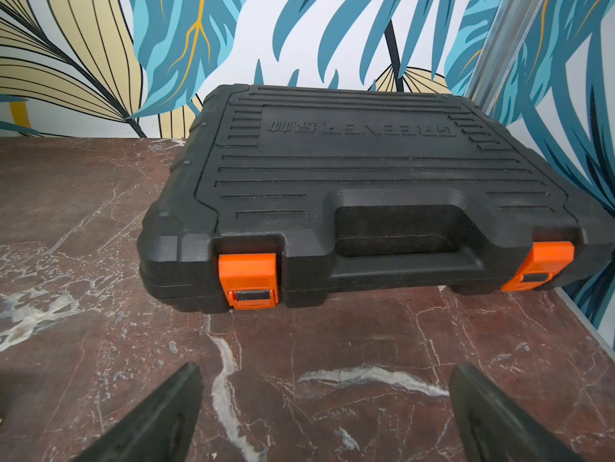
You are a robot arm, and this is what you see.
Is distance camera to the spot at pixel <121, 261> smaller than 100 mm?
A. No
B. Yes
A

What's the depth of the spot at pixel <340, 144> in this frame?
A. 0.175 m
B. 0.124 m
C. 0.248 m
C

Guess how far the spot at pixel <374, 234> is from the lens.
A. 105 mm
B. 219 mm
B

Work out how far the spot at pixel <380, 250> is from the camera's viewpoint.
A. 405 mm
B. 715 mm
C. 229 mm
C

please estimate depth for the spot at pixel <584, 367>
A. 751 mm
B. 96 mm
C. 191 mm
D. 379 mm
C

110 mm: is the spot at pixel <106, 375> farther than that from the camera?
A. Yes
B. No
A

